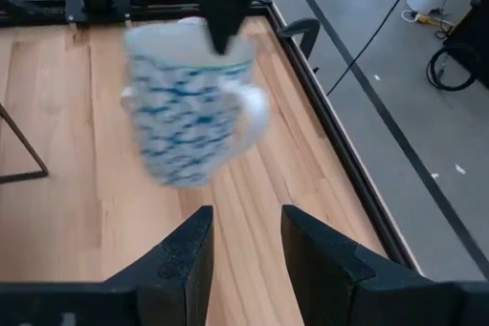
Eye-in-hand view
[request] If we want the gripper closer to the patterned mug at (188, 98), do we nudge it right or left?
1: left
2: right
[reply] 1
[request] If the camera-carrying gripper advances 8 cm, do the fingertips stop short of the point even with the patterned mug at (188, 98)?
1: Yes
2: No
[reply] 1
